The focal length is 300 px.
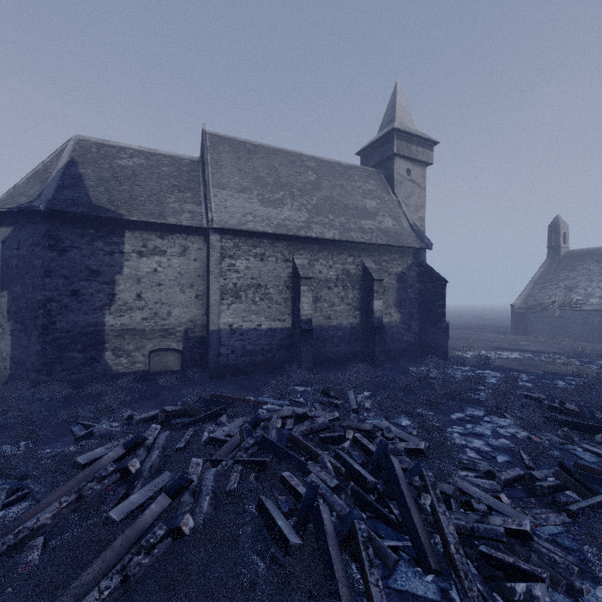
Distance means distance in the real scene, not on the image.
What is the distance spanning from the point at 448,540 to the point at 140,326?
13.0 metres

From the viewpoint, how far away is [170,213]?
13500mm

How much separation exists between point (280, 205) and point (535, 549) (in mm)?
15466

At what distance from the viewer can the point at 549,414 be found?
8.88 meters

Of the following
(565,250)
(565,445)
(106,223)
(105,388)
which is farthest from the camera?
(565,250)

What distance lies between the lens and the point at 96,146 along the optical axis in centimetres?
1495

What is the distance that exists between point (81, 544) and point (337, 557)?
317 centimetres

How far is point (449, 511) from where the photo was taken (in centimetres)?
479

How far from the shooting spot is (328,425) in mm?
7438

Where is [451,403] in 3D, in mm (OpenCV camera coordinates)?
(5296, 3603, 10625)

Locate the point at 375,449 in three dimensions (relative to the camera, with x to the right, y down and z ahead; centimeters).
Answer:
(148, 294, 598)

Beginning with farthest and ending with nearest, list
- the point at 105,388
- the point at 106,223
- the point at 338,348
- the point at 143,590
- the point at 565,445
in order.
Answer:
the point at 338,348 > the point at 106,223 > the point at 105,388 > the point at 565,445 > the point at 143,590

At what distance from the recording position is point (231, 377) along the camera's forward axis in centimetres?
1415

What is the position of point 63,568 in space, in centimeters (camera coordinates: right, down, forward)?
(-291, 328, 369)

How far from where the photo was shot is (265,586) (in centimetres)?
348

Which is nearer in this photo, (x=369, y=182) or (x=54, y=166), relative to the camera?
(x=54, y=166)

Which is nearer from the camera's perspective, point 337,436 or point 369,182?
point 337,436

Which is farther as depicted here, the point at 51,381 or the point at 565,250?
the point at 565,250

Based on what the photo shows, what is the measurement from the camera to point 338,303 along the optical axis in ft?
54.4

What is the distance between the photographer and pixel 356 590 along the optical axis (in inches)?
141

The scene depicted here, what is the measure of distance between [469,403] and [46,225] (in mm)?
17288

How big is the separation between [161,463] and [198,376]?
829 cm

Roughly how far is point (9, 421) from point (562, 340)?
35085 millimetres
